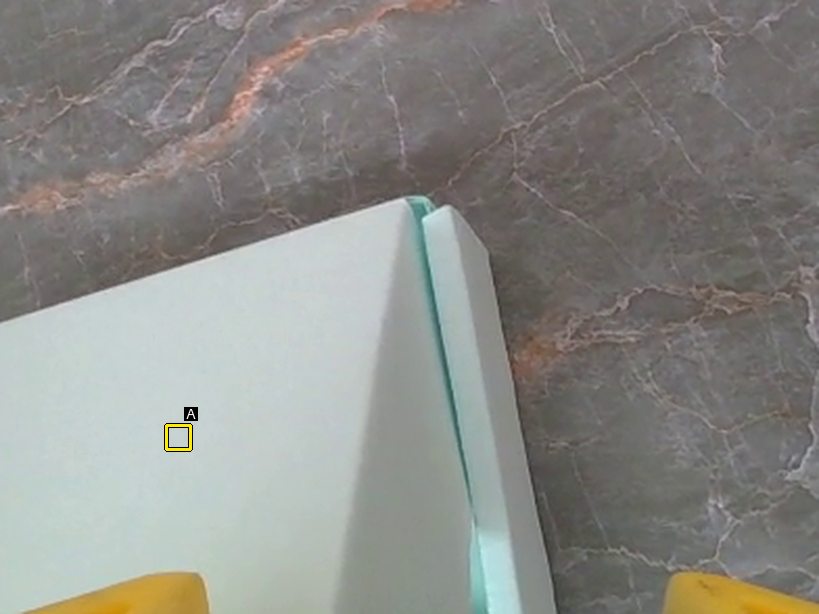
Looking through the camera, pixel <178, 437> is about fourteen centimetres away.
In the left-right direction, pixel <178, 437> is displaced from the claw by five centimetres left.
